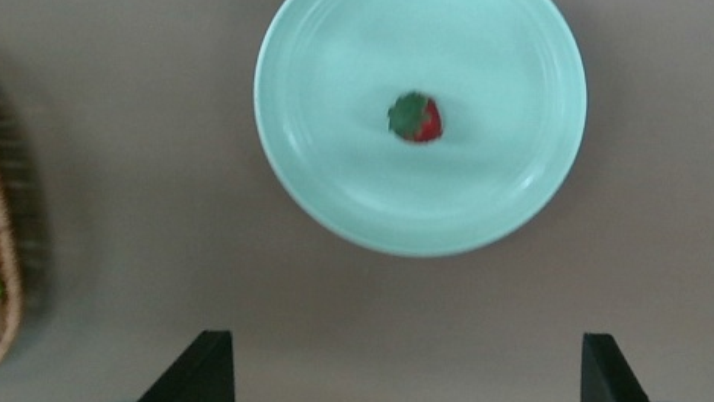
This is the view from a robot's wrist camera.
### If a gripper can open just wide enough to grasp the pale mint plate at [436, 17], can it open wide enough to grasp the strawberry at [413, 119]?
yes

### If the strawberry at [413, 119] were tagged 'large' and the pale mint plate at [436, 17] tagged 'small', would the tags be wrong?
yes

